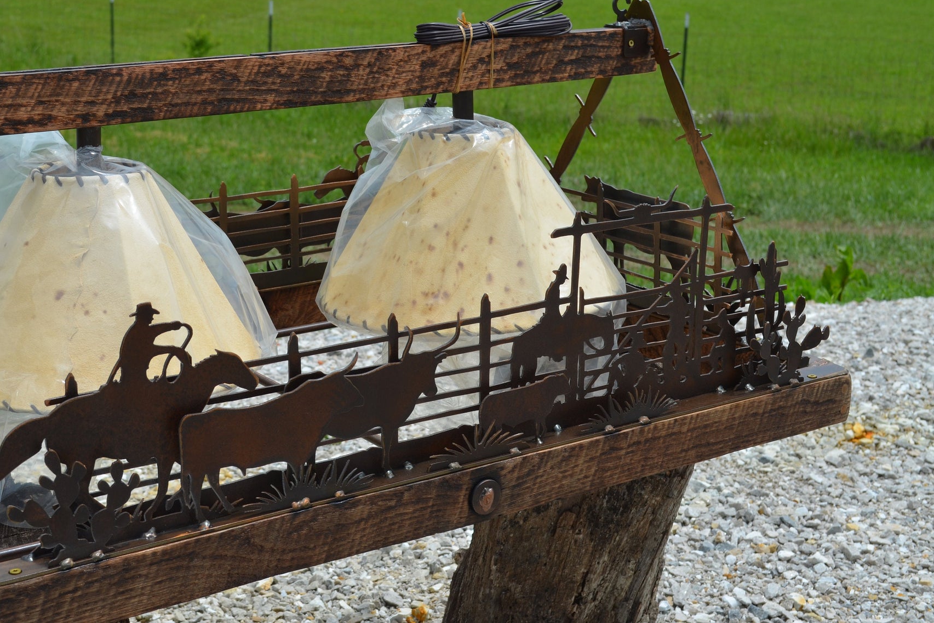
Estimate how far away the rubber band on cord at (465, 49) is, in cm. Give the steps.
Edges: (461, 9), (457, 94)
True span ~ 14.5 cm
Apparent span = sqrt((461 - 457)**2 + (94 - 9)**2) = 85 px
Focal length ~ 1060 px
Depth = focal length * true span / apparent span = 1060 * 14.5 / 85 = 180.8 cm
